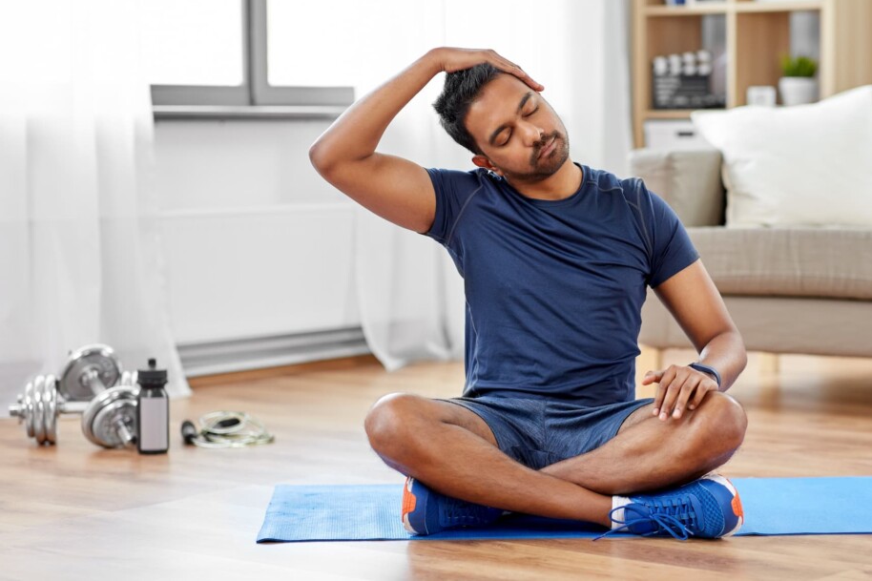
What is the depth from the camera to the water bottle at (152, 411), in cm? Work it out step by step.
Edge pixels: (151, 357), (153, 454)
Physical size across the view ~ 20.8 cm
Size in the image = sqrt((153 - 151)**2 + (454 - 357)**2) = 97 px
Focal length ~ 1440 px
Distance = focal length * physical size / size in the image = 1440 * 20.8 / 97 = 308.8 cm
